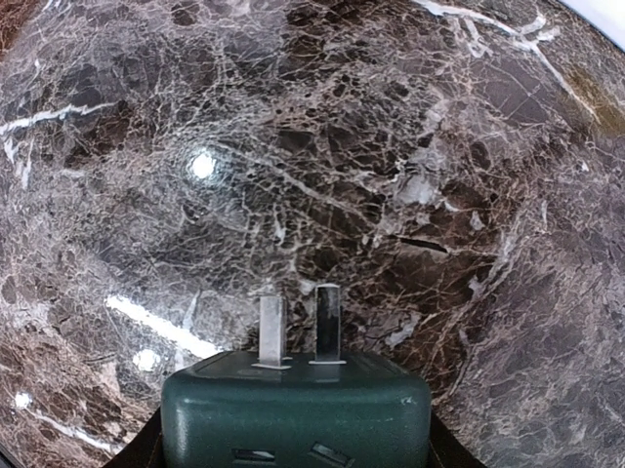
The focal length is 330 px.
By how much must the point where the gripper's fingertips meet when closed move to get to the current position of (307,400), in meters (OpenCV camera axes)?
(0.000, -0.019, -0.032)

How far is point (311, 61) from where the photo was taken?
119 mm

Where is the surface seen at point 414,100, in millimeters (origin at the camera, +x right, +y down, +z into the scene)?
(42, -50, 114)

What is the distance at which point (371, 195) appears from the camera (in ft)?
0.375

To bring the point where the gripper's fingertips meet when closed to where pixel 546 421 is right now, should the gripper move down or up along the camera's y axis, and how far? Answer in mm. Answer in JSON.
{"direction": "down", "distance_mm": 27}

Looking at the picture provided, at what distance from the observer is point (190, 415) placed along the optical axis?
2.39 inches

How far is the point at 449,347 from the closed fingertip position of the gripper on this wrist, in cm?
5.6

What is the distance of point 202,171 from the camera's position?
0.402 ft

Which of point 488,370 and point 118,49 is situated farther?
point 118,49

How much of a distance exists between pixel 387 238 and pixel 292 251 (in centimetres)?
3.3

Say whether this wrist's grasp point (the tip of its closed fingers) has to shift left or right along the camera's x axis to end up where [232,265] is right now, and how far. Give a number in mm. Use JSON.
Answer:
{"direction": "left", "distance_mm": 26}

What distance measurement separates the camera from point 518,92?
10.8 centimetres

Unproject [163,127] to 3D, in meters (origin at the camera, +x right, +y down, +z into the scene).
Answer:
(-0.058, -0.045, 0.126)

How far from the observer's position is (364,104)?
0.116 m

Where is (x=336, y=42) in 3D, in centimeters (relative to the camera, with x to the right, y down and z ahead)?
(1.3, -7.7, 11.8)

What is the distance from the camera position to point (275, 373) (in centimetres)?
7.4

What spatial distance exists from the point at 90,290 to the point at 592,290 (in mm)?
216

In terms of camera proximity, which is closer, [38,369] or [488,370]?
[488,370]

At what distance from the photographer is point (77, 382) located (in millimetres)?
127

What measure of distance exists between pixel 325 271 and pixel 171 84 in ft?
0.333

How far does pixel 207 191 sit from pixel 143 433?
86 millimetres

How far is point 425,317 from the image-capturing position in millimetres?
110

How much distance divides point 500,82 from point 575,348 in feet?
0.373

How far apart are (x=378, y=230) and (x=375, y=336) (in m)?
0.037
